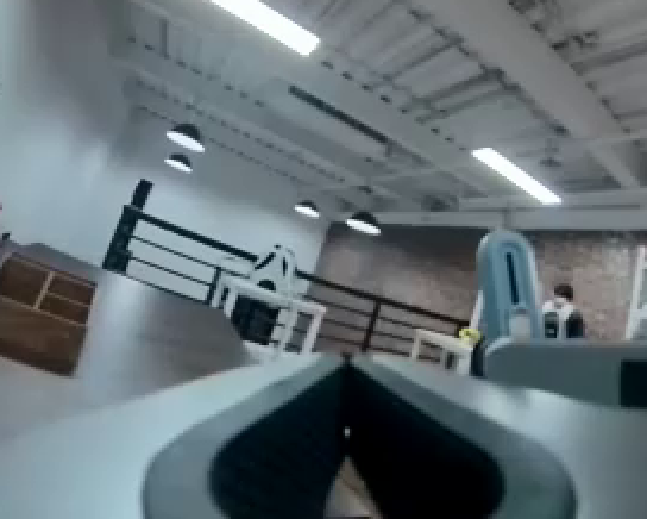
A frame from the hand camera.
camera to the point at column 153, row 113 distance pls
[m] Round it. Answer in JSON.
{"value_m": 4.9}
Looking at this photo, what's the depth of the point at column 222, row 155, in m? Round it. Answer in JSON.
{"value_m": 5.0}
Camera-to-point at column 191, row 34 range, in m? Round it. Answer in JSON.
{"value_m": 3.2}
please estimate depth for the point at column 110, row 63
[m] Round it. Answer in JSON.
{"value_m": 3.6}
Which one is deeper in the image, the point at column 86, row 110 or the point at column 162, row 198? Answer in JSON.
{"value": "point at column 162, row 198"}
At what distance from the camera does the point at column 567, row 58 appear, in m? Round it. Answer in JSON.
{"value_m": 1.9}
